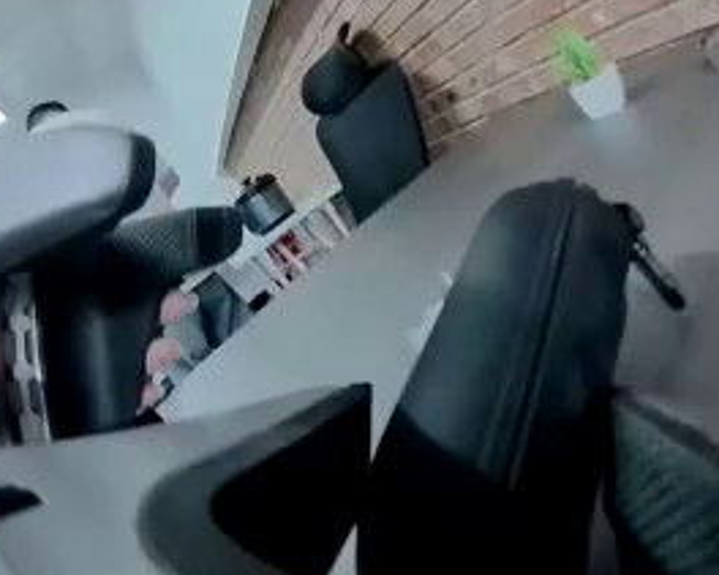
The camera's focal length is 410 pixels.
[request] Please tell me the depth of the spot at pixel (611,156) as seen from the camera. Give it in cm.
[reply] about 29.6 cm
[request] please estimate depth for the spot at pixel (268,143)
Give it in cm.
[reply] about 243.6 cm
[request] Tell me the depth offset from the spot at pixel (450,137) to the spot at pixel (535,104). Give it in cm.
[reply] about -38.9 cm
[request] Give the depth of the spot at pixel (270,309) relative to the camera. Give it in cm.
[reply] about 67.6 cm
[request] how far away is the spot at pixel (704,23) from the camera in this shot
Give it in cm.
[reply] about 34.4 cm
